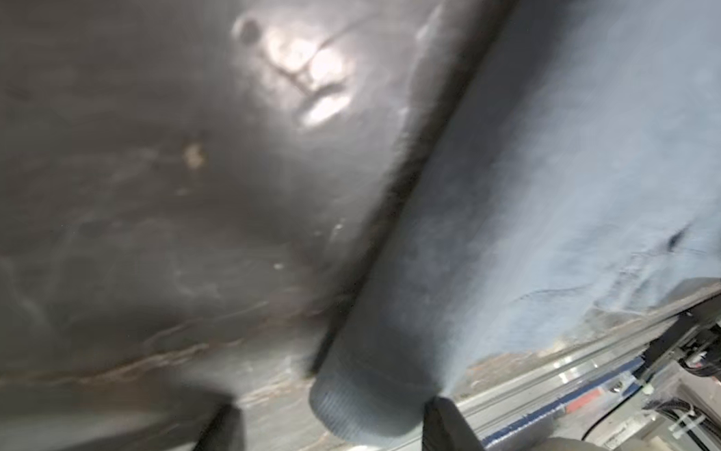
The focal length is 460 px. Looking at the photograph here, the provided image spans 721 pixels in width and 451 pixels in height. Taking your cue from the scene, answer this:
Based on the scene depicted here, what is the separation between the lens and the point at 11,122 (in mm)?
39

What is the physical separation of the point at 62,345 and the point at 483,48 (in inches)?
2.68

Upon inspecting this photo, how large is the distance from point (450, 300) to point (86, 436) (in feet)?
0.214

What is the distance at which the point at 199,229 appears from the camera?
60 millimetres

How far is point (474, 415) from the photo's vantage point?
215 millimetres

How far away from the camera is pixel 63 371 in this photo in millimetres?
65

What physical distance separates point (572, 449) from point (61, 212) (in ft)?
1.142

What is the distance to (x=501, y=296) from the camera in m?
0.090

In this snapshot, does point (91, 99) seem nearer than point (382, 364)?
Yes

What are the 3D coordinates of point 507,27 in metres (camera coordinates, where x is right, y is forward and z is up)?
(0.019, 0.059, 0.025)

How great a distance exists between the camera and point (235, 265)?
0.224ft

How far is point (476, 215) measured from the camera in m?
0.074

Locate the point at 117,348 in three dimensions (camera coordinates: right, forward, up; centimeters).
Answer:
(-3.6, 6.7, -1.6)

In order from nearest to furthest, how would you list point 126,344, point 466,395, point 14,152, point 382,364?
point 14,152 → point 126,344 → point 382,364 → point 466,395

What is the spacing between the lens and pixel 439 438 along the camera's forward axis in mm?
89

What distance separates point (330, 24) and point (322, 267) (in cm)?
4.2

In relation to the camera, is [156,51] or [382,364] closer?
[156,51]

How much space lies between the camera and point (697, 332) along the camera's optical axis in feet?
1.161

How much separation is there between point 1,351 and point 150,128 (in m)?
0.035

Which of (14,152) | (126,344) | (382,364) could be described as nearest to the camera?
(14,152)

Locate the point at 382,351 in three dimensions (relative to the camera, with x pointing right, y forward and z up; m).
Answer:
(0.004, 0.091, -0.022)

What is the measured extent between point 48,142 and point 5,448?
0.053 meters

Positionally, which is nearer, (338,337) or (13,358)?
(13,358)
